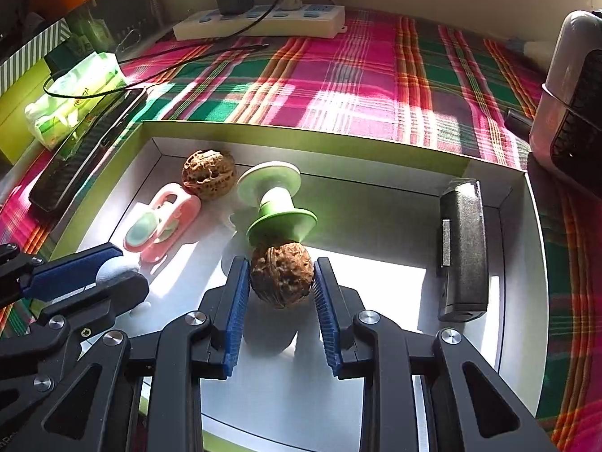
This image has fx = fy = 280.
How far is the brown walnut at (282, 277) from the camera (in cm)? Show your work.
Real size ≈ 2.6 cm
Endpoints: (277, 246), (288, 307)
Size in the image = √((288 − 277)² + (307 − 246)²) = 62 px
Depth = focal length × real size / size in the image = 280 × 2.6 / 62 = 11.7 cm
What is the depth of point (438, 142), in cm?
17.2
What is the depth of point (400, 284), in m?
0.120
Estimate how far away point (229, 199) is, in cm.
16.4
